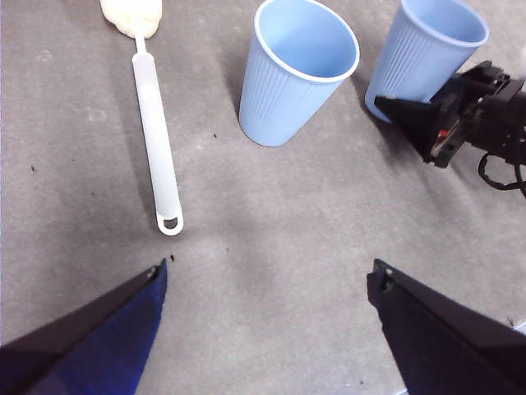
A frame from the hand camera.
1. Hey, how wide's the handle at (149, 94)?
19 mm.
